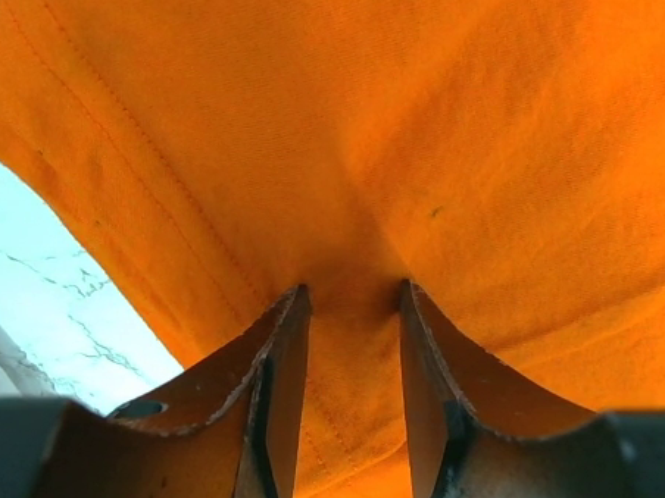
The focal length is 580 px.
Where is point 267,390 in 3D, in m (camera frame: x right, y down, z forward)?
(-0.010, 0.021, 0.087)

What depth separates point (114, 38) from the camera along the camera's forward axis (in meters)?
0.119

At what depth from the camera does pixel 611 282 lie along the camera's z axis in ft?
0.474

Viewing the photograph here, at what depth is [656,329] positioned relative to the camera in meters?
0.155

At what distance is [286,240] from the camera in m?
0.141

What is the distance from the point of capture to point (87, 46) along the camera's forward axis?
0.120 m

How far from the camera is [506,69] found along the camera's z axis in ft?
0.395

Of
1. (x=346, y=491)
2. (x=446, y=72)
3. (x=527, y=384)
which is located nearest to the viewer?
(x=527, y=384)

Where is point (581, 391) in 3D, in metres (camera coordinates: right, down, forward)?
(0.073, 0.042, 0.167)

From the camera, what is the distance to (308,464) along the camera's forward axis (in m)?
0.171

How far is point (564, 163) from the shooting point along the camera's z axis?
0.427 feet

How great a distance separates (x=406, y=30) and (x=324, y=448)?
0.385ft

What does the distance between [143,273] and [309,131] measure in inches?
2.20

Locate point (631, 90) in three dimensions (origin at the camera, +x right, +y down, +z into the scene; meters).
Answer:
(0.066, -0.035, 0.123)

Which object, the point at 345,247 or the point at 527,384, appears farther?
the point at 345,247

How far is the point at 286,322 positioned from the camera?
0.379ft

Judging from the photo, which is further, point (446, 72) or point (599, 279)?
point (599, 279)

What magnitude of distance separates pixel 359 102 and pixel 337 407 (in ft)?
0.285

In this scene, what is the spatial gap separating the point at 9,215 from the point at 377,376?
0.104m

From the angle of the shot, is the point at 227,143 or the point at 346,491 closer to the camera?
the point at 227,143

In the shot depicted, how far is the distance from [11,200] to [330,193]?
0.258 feet

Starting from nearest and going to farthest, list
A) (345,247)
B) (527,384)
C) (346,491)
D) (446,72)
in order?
1. (527,384)
2. (446,72)
3. (345,247)
4. (346,491)

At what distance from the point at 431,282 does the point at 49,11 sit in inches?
4.13
